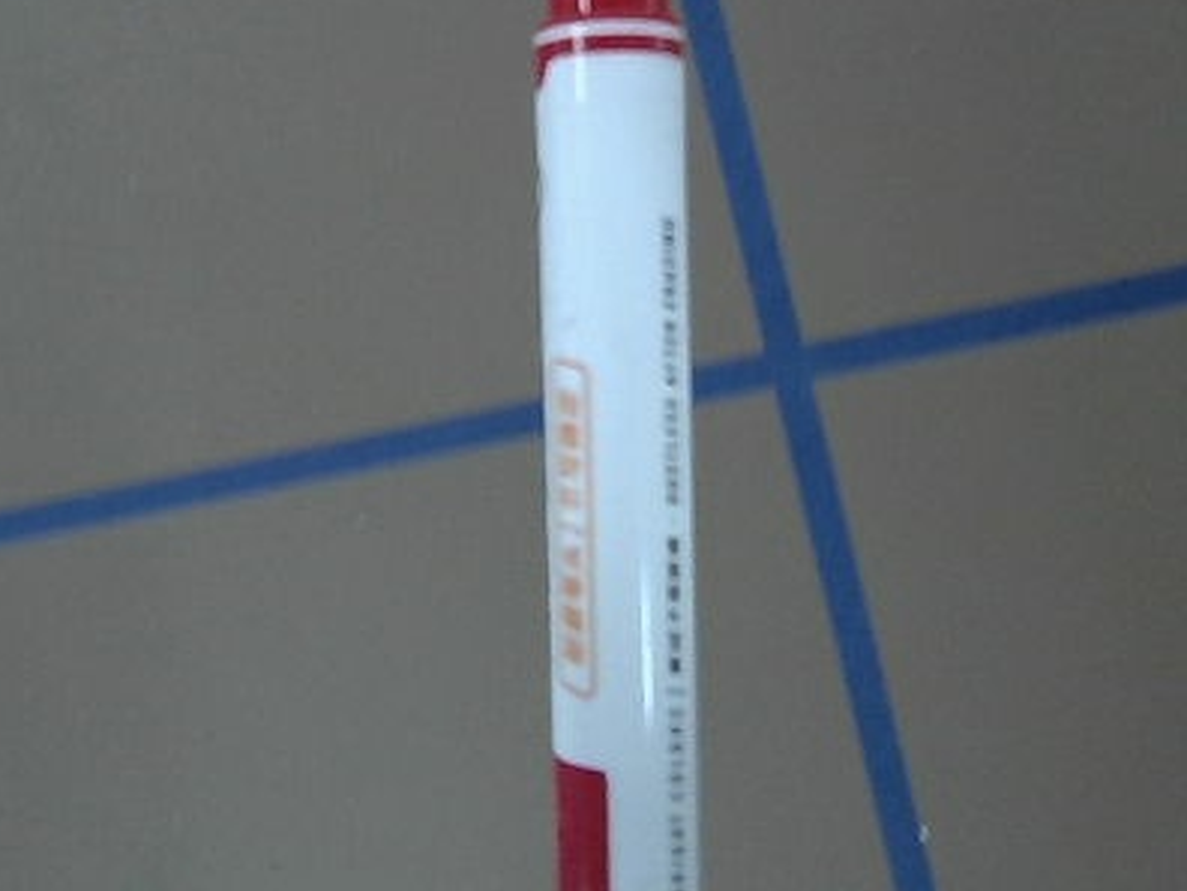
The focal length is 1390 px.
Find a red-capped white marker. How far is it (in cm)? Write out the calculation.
Position in the image: (609, 94)
Edge pixels: (549, 506), (690, 502)
Size in the image = sqrt((690 - 549)^2 + (506 - 502)^2) = 141 px
Actual size ≈ 1.4 cm
Distance = focal length * actual size / size in the image = 1390 * 1.4 / 141 = 13.8 cm
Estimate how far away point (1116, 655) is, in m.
0.347
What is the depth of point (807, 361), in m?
0.358
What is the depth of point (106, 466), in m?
0.393
